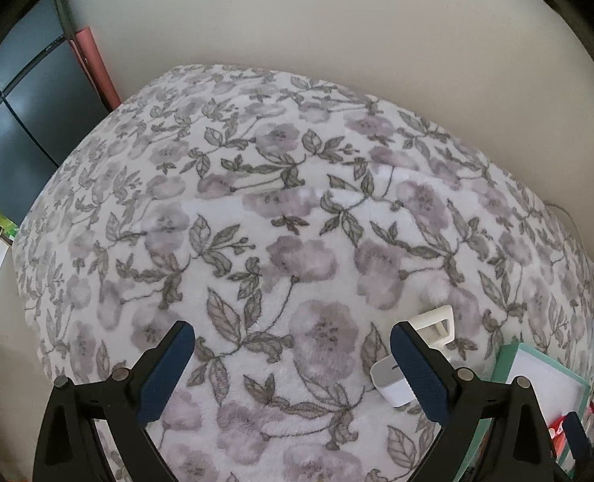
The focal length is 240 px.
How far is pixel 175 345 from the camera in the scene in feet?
0.280

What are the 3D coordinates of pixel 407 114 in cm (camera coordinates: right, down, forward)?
(18.3, -21.3, 33.0)

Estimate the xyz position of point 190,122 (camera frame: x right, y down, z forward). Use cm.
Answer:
(-17.8, -20.4, 34.6)

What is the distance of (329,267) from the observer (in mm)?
225

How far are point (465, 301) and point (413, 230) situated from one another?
0.093 m

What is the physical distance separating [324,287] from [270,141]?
207 mm

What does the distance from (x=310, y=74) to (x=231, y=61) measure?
219 millimetres

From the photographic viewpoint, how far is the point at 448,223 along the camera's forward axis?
23.9cm

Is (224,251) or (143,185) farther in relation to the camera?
(143,185)

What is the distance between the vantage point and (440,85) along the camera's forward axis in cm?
28.3

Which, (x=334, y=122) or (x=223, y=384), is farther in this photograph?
(x=334, y=122)

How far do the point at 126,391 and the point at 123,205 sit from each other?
0.308 metres

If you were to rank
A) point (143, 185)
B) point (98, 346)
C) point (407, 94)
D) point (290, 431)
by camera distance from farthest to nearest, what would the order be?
1. point (407, 94)
2. point (143, 185)
3. point (98, 346)
4. point (290, 431)

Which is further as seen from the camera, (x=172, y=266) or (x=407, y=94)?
(x=407, y=94)

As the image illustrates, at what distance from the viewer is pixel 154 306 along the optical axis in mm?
212

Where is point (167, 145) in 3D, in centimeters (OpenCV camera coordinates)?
(-20.4, -15.6, 32.4)

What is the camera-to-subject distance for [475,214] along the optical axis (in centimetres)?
24.5

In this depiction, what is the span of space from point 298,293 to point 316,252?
44 millimetres

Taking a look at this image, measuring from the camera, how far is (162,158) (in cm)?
31.0

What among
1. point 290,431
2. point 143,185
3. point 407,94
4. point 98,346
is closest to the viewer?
point 290,431

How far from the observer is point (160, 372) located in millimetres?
70

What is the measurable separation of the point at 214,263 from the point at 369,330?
0.530 ft

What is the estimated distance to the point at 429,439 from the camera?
144 mm
